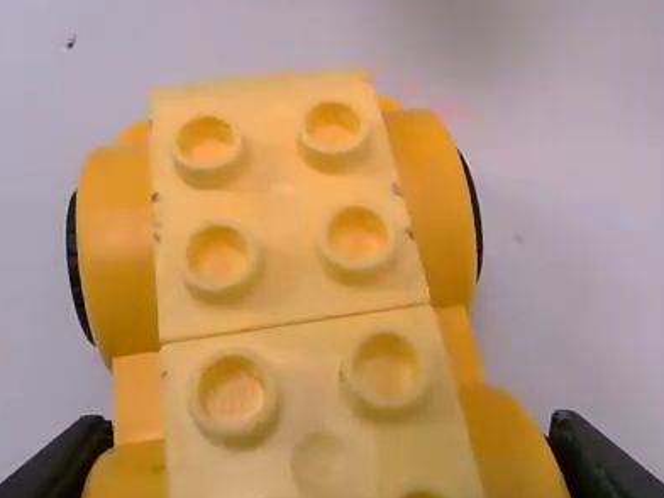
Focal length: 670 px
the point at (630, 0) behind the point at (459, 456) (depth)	8 cm
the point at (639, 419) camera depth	11 cm
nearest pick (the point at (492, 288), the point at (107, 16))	the point at (492, 288)
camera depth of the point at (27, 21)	16 cm
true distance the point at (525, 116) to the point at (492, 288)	4 cm
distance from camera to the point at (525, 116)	14 cm
